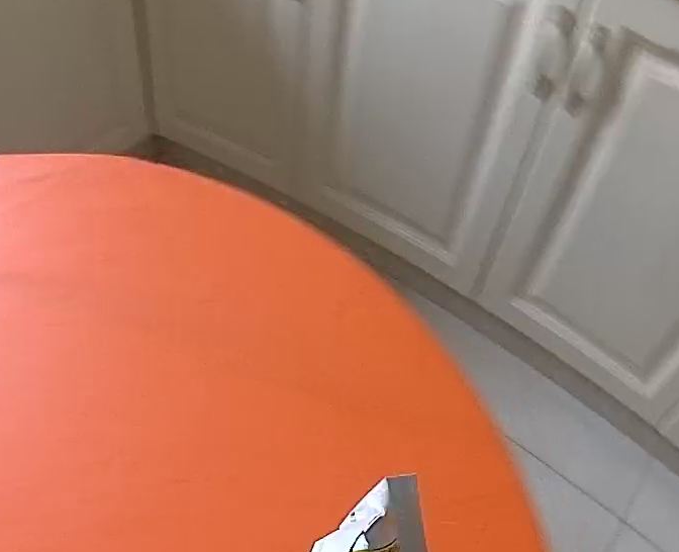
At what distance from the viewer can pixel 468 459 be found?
268mm

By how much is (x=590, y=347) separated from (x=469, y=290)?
24.9 cm

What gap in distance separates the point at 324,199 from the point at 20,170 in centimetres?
92.1

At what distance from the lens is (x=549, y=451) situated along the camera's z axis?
1055 millimetres

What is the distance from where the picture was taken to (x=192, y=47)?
47.58 inches

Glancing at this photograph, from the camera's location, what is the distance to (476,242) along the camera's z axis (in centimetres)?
109.9

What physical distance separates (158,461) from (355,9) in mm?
874

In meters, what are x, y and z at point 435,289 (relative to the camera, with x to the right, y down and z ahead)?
(0.191, 0.023, 1.249)

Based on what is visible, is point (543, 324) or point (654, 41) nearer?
point (654, 41)

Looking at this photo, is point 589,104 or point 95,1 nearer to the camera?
point 589,104

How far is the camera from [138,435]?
258mm

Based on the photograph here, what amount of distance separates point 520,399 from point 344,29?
72.2 cm

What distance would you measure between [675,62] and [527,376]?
0.672 m

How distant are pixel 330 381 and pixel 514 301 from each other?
899mm

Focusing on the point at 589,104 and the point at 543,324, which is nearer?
the point at 589,104

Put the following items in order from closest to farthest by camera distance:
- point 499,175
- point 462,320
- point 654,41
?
point 654,41, point 499,175, point 462,320

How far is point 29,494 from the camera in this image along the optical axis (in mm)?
233

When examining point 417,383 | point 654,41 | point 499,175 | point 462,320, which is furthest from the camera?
point 462,320

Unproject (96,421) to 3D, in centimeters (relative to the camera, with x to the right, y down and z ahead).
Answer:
(-10.9, 6.1, 26.0)

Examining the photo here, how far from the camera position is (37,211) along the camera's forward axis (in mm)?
347

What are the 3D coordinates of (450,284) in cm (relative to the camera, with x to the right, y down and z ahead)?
(21.1, 1.2, 120.2)

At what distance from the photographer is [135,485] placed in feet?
0.794

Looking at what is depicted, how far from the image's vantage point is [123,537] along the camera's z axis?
8.91 inches
